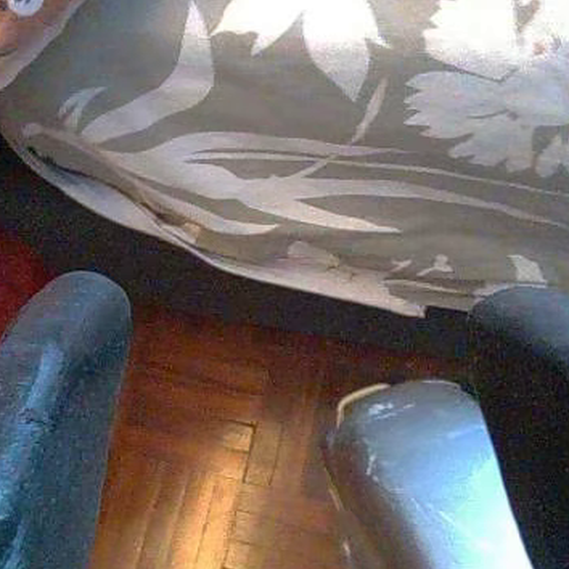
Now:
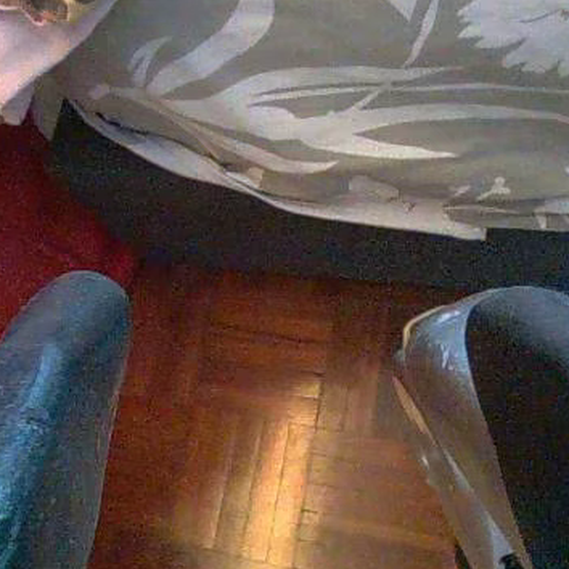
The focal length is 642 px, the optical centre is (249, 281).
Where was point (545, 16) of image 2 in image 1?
[494, 115]
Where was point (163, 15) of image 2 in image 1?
[96, 66]
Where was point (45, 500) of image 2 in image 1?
on the gripper
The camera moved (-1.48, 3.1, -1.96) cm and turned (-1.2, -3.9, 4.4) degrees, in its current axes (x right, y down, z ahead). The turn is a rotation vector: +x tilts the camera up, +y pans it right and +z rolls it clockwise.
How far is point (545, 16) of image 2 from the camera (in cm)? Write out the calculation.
Same point in image 1: (494, 115)
Lens distortion: small
Without the rotation = (494, 115) rotated by (1.2, 3.9, -4.4) degrees = (532, 75)
Parallax in y = 75 - 16 = 59 px
Pixels from centre = 75 - 281 = -206 px
Depth = (focal length * move down - pixels from centre * move ahead) / parallax = (642 * 3.1 - (-206) * (-1.96)) / 59 = (1990.2 - 403.76) / 59 = 1586.44 / 59 = 26.9 cm
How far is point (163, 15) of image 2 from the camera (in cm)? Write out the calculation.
Same point in image 1: (96, 66)
Lens distortion: small
Without the rotation = (96, 66) rotated by (1.2, 3.9, -4.4) degrees = (124, 65)
Parallax in y = 65 - 15 = 50 px
Pixels from centre = 65 - 281 = -216 px
Depth = (focal length * move down - pixels from centre * move ahead) / parallax = (642 * 3.1 - (-216) * (-1.96)) / 50 = (1990.2 - 423.36) / 50 = 1566.84 / 50 = 31.3 cm
